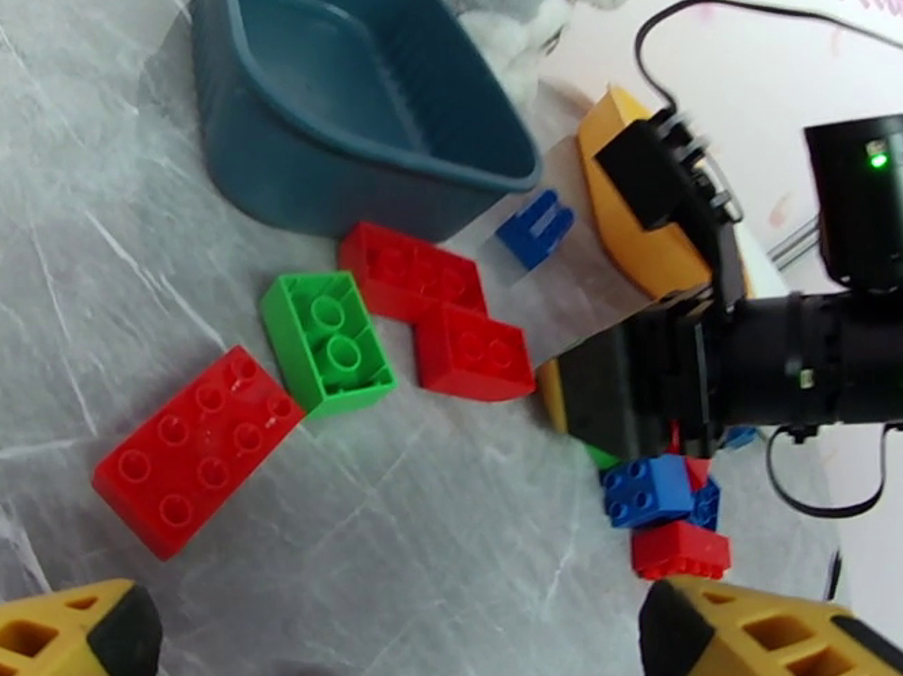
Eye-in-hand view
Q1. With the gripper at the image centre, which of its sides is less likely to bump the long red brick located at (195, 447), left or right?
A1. Right.

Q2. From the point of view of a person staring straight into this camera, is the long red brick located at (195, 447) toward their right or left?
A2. Right.

